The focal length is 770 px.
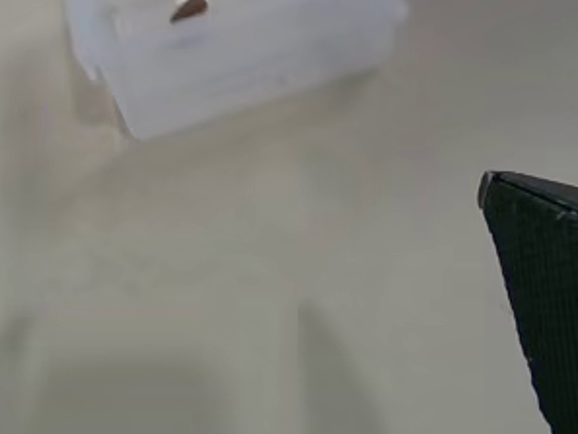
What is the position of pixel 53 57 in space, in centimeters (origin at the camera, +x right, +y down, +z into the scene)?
(-9.6, -6.5, 30.4)

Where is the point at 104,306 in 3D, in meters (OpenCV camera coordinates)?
(-0.058, 0.028, 0.238)

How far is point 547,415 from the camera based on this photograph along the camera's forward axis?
94mm

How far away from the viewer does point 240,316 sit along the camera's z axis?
229mm

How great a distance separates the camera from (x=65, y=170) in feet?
0.896

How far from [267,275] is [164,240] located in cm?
3.8

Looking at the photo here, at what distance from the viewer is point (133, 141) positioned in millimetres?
276

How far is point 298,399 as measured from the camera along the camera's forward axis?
211 millimetres

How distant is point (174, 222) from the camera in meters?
0.255

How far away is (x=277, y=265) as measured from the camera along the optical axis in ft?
0.780

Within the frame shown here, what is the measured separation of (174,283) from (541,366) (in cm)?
15.9

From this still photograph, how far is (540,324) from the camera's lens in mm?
95

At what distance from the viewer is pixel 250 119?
27.3 centimetres

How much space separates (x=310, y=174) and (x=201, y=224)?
0.039 meters

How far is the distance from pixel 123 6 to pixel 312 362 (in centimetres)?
17.1

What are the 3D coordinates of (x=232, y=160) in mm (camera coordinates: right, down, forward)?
(-20, -19, 265)

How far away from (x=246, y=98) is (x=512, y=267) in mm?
186

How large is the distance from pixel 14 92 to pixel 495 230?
0.785 feet
